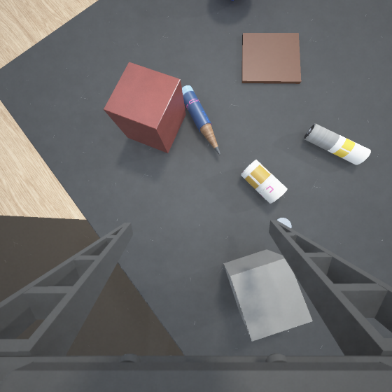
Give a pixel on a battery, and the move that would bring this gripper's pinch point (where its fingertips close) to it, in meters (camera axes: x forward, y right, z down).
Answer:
(264,182), offset (0.080, 0.075, -0.038)

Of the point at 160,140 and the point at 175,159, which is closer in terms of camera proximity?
the point at 160,140

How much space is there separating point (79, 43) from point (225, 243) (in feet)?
1.221

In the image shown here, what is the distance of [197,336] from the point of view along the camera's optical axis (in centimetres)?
20.3

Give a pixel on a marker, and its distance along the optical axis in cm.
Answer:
(199, 115), 22.8 cm

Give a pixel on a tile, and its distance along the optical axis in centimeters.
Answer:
[271,58], 25.4 centimeters

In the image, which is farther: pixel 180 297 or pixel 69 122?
pixel 69 122

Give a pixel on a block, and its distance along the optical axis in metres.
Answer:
(148, 106), 0.185 metres

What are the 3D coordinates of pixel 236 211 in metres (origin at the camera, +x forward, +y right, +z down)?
(0.225, 0.051, 0.020)

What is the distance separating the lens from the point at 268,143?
23.8 cm

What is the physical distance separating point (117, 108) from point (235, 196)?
0.166 metres

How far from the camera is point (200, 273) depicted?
0.214 metres

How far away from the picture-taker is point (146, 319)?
0.725m

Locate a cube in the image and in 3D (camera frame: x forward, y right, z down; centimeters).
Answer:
(267, 294), at (15.7, 6.3, 8.7)

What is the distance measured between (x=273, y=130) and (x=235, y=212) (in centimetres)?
12.3

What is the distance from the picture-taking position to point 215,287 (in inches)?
8.32

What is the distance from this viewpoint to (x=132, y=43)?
0.273m

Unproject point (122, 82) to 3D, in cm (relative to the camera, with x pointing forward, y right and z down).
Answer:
(19.1, -7.9, -12.1)

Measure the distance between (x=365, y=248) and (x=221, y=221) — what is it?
17.2 cm

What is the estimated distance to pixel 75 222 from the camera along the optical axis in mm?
784

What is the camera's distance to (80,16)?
0.937 ft
